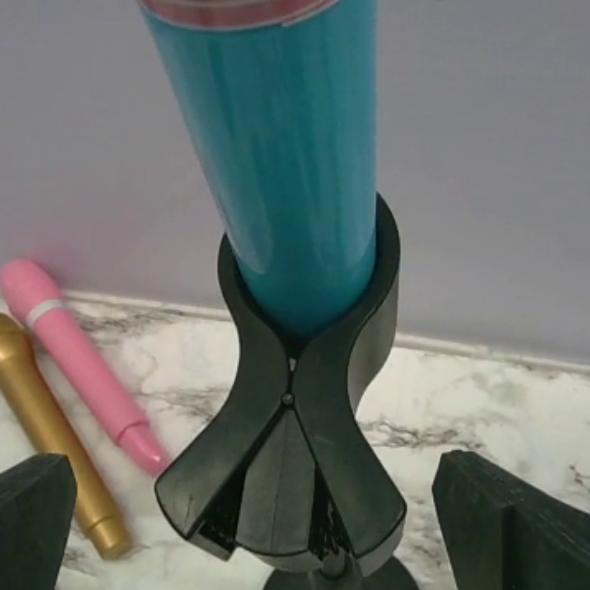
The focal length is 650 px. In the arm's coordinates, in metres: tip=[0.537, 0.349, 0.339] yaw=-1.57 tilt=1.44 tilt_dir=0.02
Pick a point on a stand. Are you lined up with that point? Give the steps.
Stand: at (284, 482)
Spot straight below the gripper: (253, 468)
Gap right in the image ≈ 0.008 m
Gap up in the image ≈ -0.007 m
Image right, in the arm's axes = (cos(yaw), sin(yaw)) = (cos(-1.57), sin(-1.57)) = (0.001, -1.000)
Image up, in the arm's axes = (-sin(yaw), cos(yaw)) = (1.000, 0.001)
Move = gap right × image right + gap up × image up = 0.008 × (0.001, -1.000) + (-0.007) × (1.000, 0.001) = (-0.007, -0.008) m
Goal = tip + move = (0.537, 0.349) + (-0.007, -0.008) = (0.530, 0.341) m
Length of the move = √((-0.007)² + (-0.008)²) = 0.011 m
Lined up (within 0.02 m)? 0.011 < 0.02, so yes
